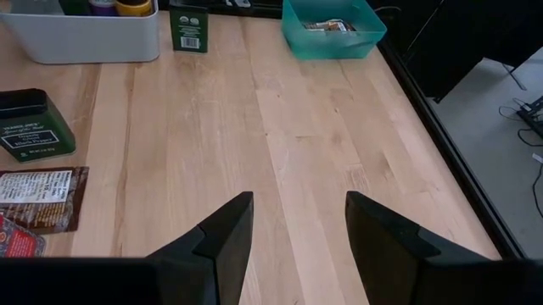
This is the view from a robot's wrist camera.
Which of the surface at <95, 38> or the surface at <157, 248> is the shorter distance from the camera? Answer: Between the surface at <95, 38> and the surface at <157, 248>, the one that comes first in depth is the surface at <157, 248>.
Find the distance between the surface at <289, 74> and the camera. Answer: Seen from the camera, the surface at <289, 74> lies at a depth of 495 mm.
Taking depth into account, what's the distance between the surface at <3, 31> and the surface at <95, 56>? Answer: The distance from the surface at <3, 31> to the surface at <95, 56> is 149 mm.
Between the surface at <289, 74> and the surface at <157, 248>, how far is it? Answer: The estimated distance from the surface at <289, 74> to the surface at <157, 248> is 352 mm.
Give an estimate of the distance between the surface at <295, 144> and the surface at <95, 38>. Answer: The Euclidean distance from the surface at <295, 144> to the surface at <95, 38> measures 320 mm.
Distance of the surface at <303, 177> from camera < 190 mm? Answer: No.
